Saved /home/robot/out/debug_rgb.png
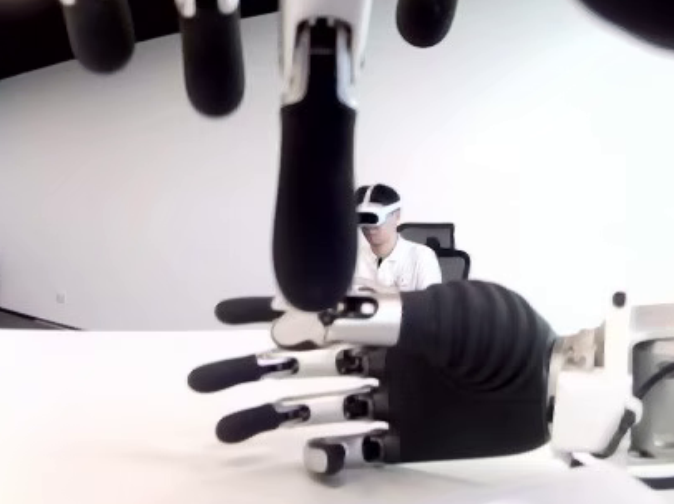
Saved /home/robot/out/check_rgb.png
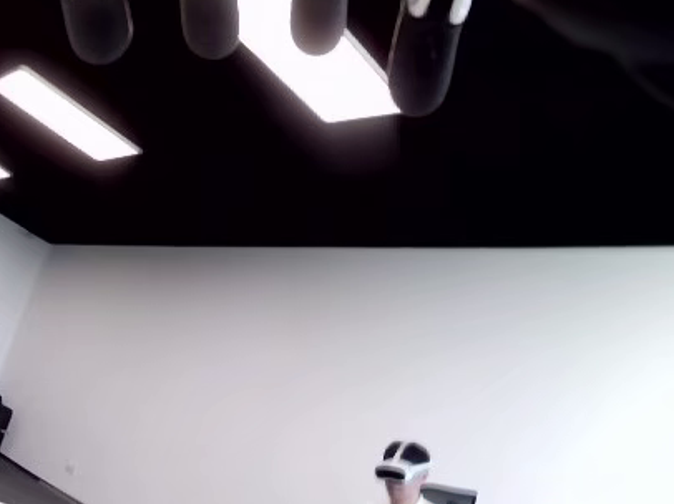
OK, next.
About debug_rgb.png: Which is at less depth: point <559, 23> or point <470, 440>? point <470, 440>
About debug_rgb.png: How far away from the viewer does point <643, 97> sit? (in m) 3.7
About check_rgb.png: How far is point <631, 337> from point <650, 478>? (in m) 0.9
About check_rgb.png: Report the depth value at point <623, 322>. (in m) 4.0
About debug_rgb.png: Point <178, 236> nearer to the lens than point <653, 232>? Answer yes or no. no
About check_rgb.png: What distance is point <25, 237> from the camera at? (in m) 6.6
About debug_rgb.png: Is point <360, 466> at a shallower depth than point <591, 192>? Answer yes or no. yes
